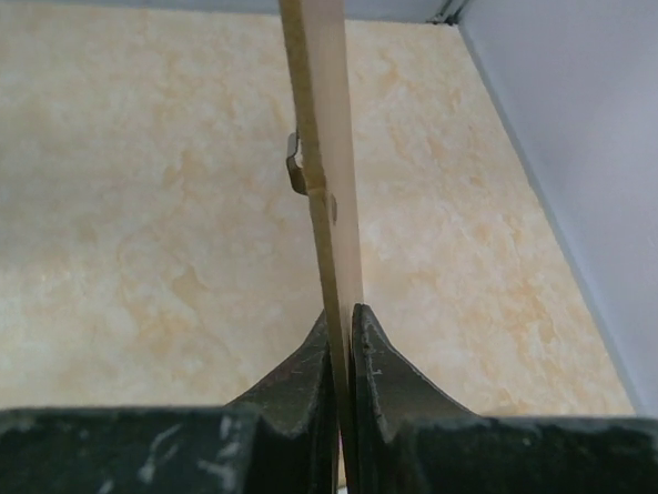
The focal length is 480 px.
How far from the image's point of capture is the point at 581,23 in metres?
0.558

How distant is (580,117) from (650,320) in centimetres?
26.1

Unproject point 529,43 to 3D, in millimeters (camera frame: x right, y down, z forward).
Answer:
(273, -276, 632)

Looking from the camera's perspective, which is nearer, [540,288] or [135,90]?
[135,90]

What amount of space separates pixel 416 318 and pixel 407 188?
0.158m

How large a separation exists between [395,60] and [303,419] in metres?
0.642

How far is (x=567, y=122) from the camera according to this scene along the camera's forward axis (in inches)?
23.55

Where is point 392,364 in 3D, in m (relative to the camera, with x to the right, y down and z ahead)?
(0.013, 0.024, 0.096)

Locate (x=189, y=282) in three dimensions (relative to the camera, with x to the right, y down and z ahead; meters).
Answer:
(-0.124, 0.032, 0.440)

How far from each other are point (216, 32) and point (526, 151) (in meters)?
0.430

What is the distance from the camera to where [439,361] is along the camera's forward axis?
48.9 centimetres

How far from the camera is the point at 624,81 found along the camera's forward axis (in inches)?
20.56

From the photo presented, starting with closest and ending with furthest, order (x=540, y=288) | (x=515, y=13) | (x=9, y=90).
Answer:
(x=9, y=90), (x=540, y=288), (x=515, y=13)

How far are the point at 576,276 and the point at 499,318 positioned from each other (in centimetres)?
14.5

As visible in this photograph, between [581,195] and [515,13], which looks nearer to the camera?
[581,195]

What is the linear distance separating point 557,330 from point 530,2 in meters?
0.430

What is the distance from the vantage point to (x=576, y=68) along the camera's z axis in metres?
0.573

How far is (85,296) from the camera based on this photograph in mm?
409

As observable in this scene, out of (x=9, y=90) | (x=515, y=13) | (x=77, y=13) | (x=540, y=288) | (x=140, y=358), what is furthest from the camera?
(x=515, y=13)

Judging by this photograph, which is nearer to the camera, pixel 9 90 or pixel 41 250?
pixel 41 250

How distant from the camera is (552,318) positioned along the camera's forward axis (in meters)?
0.557

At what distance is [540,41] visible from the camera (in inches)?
24.17

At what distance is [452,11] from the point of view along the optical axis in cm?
72.9
